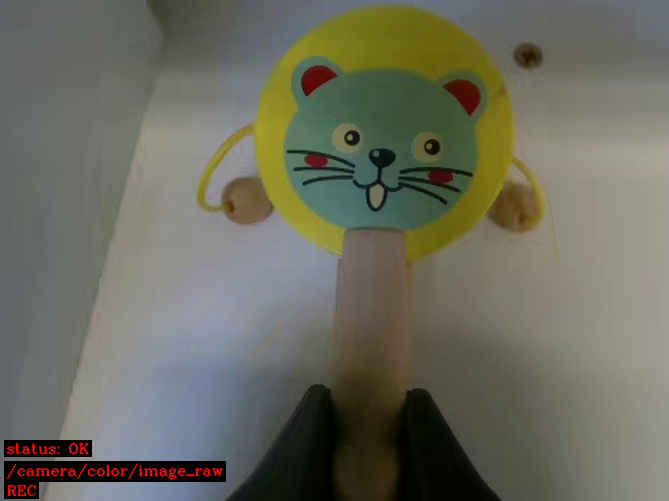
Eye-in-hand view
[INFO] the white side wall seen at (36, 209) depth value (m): 0.104
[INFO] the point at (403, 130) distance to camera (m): 0.092
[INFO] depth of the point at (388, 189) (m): 0.093
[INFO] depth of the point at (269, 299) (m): 0.112
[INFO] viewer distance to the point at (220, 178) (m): 0.123
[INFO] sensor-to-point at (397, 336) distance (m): 0.087
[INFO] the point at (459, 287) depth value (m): 0.108
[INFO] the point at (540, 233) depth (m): 0.110
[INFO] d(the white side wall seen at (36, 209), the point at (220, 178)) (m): 0.041
